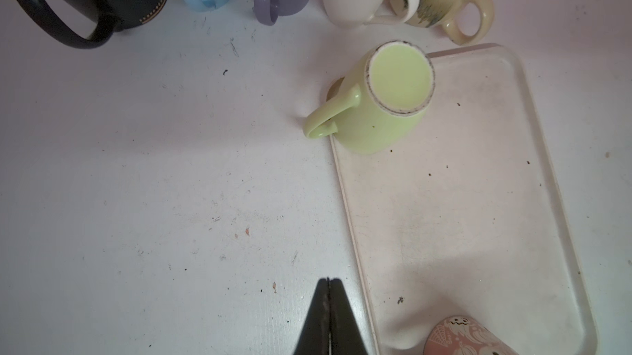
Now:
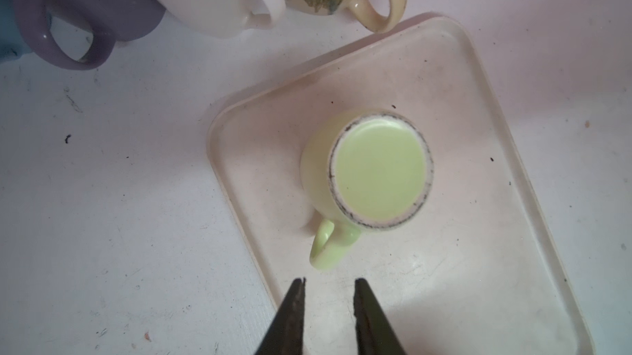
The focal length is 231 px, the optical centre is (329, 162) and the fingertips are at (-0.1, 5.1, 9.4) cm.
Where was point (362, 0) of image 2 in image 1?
[453, 22]
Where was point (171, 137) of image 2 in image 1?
[295, 88]
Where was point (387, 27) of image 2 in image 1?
[470, 42]
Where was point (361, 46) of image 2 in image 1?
[442, 54]
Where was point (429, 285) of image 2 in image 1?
[467, 250]
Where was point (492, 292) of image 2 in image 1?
[516, 270]
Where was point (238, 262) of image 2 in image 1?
[324, 192]
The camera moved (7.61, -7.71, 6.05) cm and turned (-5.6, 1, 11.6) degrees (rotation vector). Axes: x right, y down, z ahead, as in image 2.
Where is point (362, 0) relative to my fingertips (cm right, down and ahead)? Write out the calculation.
In image 1: (453, 22)
Lens distortion: small
With the camera's turn undone = (453, 22) rotated by (5.6, -1, -11.6) degrees = (422, -33)
Parallax in x = 422 - 362 = 60 px
Pixels from centre = 422 - 329 = 93 px
Depth = (focal length * move right - pixels from centre * move ahead) / parallax = (231 * 7.61 - 93 * 6.05) / 60 = (1757.91 - 562.65) / 60 = 1195.26 / 60 = 19.9 cm
Right of the camera: about 2.9 cm
Down from the camera: about -13.0 cm
From the fingertips = (right, down, depth) - fingertips = (2.9, -13.0, 19.9) - (-0.1, 5.1, 9.4) = (3.0, -18.1, 10.5) cm
Would closing now pinch that exact spot? no
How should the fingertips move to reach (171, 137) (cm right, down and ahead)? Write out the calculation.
In image 1: (295, 88)
Lens distortion: small
With the camera's turn undone = (295, 88) rotated by (5.6, -1, -11.6) degrees = (273, 71)
Parallax in x = 273 - 171 = 102 px
Pixels from centre = 273 - 329 = -56 px
Depth = (focal length * move right - pixels from centre * move ahead) / parallax = (231 * 7.61 - (-56) * 6.05) / 102 = (1757.91 - (-338.8)) / 102 = 2096.71 / 102 = 20.6 cm
Right of the camera: about -14.1 cm
Down from the camera: about -2.0 cm
From the fingertips = (right, down, depth) - fingertips = (-14.1, -2.0, 20.6) - (-0.1, 5.1, 9.4) = (-14.0, -7.1, 11.2) cm
Would closing now pinch that exact spot? no
